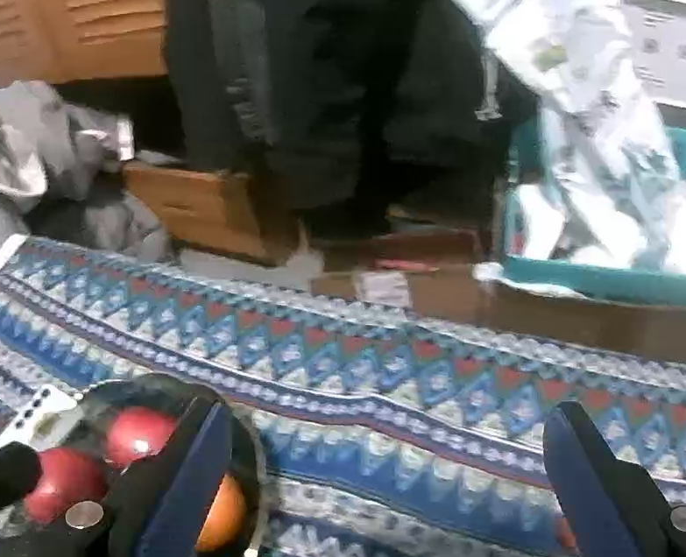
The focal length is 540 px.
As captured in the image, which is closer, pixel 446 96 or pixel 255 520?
pixel 255 520

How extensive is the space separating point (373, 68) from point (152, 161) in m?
0.593

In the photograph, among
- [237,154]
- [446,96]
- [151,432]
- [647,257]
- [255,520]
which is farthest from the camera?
[237,154]

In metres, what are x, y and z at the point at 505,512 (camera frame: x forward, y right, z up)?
(0.336, 0.110, -0.162)

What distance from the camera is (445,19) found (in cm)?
54.2

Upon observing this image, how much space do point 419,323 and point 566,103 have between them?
272mm

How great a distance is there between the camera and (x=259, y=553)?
328 millimetres

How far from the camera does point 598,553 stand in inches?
2.92

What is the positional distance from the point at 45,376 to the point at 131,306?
12.4 centimetres

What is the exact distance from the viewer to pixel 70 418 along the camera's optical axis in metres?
0.452

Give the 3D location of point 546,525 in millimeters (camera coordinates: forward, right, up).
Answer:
(325, 137, -171)

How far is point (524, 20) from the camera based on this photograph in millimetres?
462

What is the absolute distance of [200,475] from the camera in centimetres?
9.5

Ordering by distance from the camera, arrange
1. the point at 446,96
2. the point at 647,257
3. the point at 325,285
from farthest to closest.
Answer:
the point at 325,285 > the point at 446,96 > the point at 647,257

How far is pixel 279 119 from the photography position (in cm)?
61.0

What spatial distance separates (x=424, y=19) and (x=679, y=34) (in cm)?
34.0

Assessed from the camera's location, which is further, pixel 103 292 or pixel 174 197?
pixel 174 197

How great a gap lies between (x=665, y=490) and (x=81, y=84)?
116.7cm

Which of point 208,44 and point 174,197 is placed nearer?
point 208,44

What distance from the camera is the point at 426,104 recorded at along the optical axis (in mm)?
640

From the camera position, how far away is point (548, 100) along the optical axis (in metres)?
0.494

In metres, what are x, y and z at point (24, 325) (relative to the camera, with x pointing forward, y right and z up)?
(0.539, -0.365, -0.054)

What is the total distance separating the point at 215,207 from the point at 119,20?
1.257 feet
